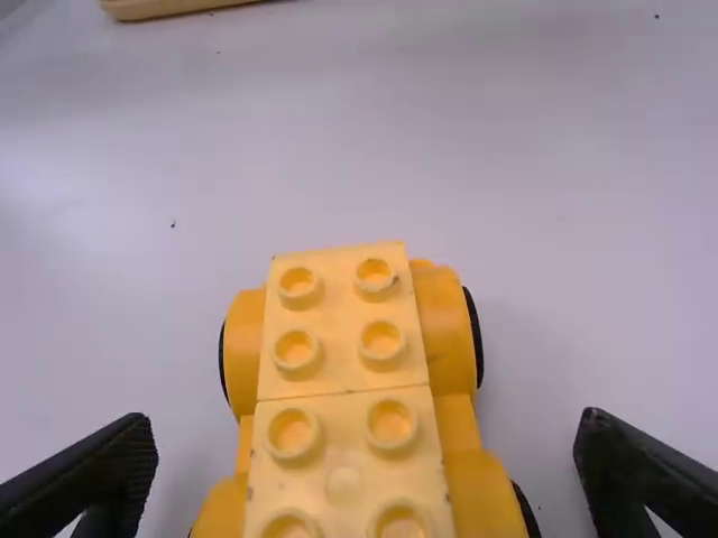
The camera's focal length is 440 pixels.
> The black wheel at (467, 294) lands on which side, right or left, if the image is flipped top-to-bottom?
(1) right (2) left
(1)
> Suppose a robot labels objects in order along a horizontal pass, and the black wheel gets an earlier label than the pale yellow block at (320, 476). Did it start at the right or left?
(1) left (2) right
(2)
> If the camera's far clipping plane were pulled steadily inward, which of the black wheel or the pale yellow block at (320, 476) would get clipped first?
(1) the pale yellow block (2) the black wheel
(2)
> If y coordinates were measured upward from the bottom edge of the photo, which of the pale yellow block at (320, 476) or the black wheel would have the smaller y?
(1) the black wheel (2) the pale yellow block
(2)
> A robot ignoring depth compares the image sizes of the black wheel and the pale yellow block at (320, 476). Would it overestimate or underestimate the true size of the pale yellow block at (320, 476) relative to the black wheel?
(1) overestimate (2) underestimate
(1)
